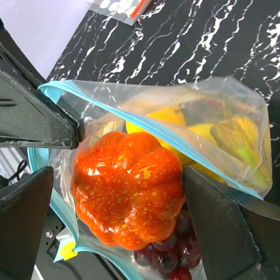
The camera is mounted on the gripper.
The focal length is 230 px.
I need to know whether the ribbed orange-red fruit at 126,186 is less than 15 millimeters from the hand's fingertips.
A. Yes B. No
B.
